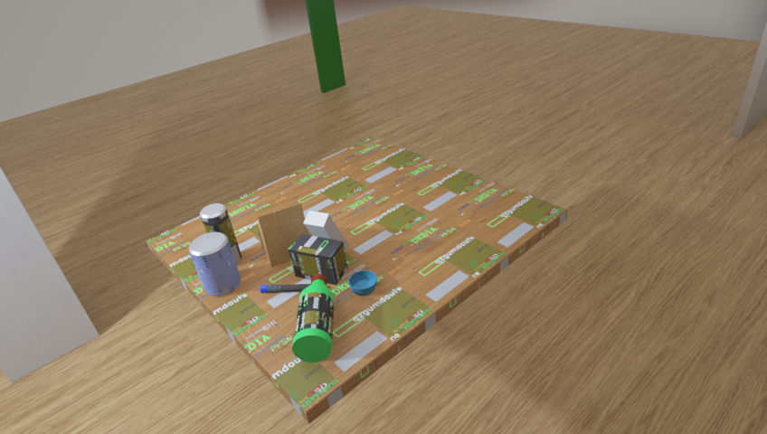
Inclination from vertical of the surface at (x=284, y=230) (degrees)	0
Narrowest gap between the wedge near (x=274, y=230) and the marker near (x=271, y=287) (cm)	6.9
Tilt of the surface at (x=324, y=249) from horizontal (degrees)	0
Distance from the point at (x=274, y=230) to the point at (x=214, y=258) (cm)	13.1
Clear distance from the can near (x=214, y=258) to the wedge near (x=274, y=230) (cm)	6.6
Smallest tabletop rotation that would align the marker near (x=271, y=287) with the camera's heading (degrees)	83
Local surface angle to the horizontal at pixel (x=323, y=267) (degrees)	90
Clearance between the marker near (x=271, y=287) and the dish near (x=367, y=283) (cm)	3.9
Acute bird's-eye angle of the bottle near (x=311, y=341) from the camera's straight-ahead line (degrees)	1
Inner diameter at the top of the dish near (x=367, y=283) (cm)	5.2
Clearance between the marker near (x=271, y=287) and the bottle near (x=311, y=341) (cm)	0.7
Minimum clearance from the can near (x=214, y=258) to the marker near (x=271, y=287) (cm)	5.4
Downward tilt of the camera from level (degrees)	33
